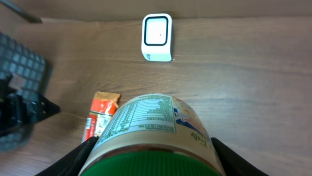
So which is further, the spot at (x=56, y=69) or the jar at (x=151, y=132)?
spot at (x=56, y=69)
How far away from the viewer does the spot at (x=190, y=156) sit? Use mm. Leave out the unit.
61
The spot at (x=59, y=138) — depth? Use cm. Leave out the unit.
54.7
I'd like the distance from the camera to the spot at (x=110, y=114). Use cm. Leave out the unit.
48.7
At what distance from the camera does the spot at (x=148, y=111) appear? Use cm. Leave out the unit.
8.6
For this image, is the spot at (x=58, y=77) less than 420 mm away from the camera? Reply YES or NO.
NO
